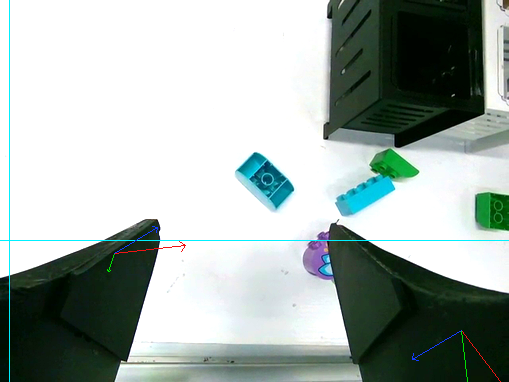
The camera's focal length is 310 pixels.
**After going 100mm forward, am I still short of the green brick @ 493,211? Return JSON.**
{"result": true}

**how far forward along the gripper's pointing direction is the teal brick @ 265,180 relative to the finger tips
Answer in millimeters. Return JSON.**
{"result_mm": 151}

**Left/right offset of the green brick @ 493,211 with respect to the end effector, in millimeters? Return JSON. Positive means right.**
{"right_mm": 317}

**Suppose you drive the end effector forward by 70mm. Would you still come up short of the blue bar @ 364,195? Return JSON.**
{"result": true}

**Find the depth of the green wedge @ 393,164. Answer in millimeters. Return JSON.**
{"result_mm": 373}

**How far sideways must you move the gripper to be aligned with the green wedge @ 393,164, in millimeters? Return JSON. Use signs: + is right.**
{"right_mm": 172}

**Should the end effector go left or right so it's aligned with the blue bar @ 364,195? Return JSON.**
{"result": "right"}

